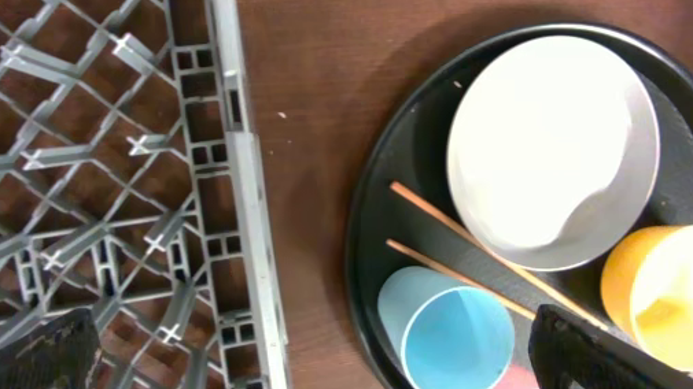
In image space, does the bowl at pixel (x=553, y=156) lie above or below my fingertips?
Above.
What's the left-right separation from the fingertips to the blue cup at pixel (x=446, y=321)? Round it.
Right: 4 in.
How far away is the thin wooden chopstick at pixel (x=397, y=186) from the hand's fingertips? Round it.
10 in.
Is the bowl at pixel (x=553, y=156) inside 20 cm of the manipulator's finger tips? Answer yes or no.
No.
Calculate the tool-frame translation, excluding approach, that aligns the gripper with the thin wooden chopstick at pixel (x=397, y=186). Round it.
Right: 2 in, then down: 4 in.
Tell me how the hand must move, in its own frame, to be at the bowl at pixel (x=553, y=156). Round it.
Right: 8 in, then down: 3 in, then forward: 11 in.
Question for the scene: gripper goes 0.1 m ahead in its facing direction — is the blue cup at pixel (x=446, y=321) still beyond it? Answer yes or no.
Yes.
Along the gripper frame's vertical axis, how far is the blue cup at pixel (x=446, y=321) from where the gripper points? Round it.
Down: 7 in.
